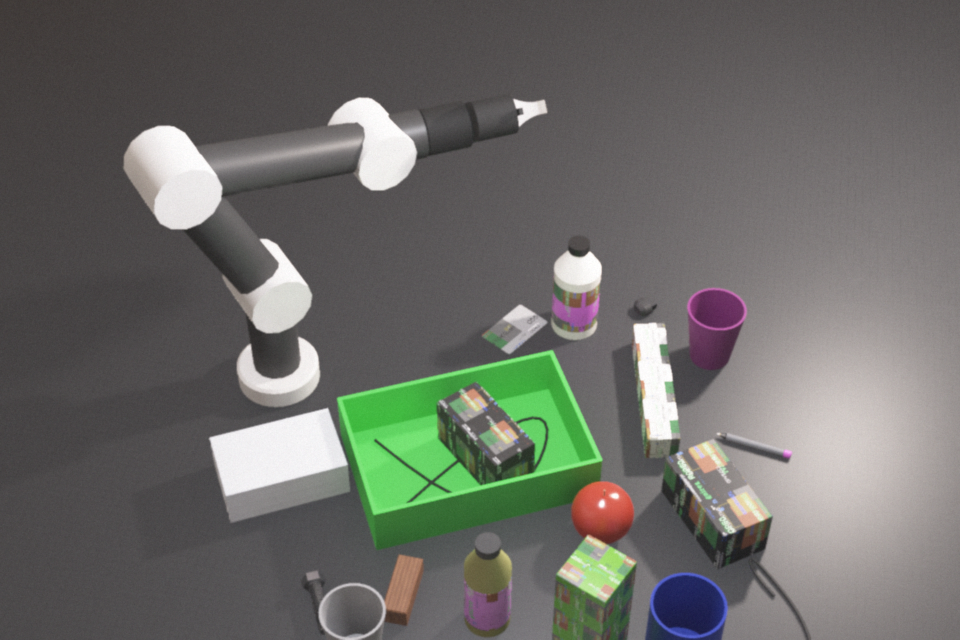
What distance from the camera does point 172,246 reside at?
2349mm

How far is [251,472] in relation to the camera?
197.1 centimetres

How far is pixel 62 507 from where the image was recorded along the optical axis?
2004mm

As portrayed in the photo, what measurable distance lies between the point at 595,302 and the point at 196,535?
0.641 m

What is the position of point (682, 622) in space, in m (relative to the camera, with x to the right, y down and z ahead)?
(0.245, 0.366, 1.864)

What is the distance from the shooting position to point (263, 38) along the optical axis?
8.936 ft

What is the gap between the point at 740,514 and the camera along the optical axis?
1910 mm

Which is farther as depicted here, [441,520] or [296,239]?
[296,239]

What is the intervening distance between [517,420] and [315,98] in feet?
2.586

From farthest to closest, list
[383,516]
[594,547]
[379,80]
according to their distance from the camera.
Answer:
[379,80] → [383,516] → [594,547]

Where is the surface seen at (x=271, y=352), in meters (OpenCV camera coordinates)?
(-0.281, 0.044, 2.075)

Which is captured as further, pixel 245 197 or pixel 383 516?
pixel 245 197

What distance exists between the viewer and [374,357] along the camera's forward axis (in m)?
2.189

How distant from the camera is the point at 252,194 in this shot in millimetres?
2433

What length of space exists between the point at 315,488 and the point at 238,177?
42.0cm

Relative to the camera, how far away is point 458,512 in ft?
6.402

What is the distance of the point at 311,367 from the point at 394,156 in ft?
1.066
